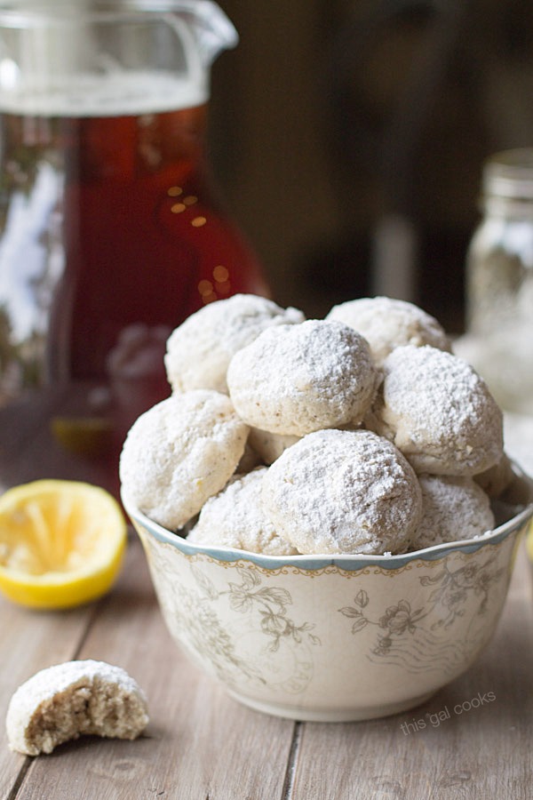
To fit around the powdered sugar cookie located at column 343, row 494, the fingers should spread 4cm.
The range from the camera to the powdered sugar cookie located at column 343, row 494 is 40cm.
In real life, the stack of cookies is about 10cm long.
